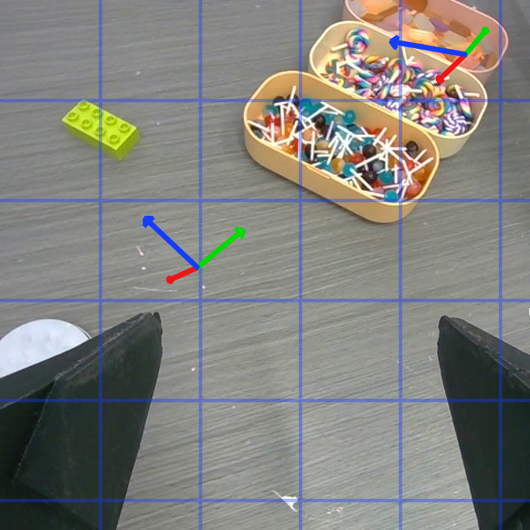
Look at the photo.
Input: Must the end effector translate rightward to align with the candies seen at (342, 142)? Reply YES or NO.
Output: YES
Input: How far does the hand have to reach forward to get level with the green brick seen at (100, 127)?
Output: around 31.2 cm
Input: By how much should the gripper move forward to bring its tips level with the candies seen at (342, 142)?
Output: around 32.1 cm
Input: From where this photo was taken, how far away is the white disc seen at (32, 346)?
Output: around 37.6 cm
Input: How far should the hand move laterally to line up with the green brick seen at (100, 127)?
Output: 19.4 cm to the left
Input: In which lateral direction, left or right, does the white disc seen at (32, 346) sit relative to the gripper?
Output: left
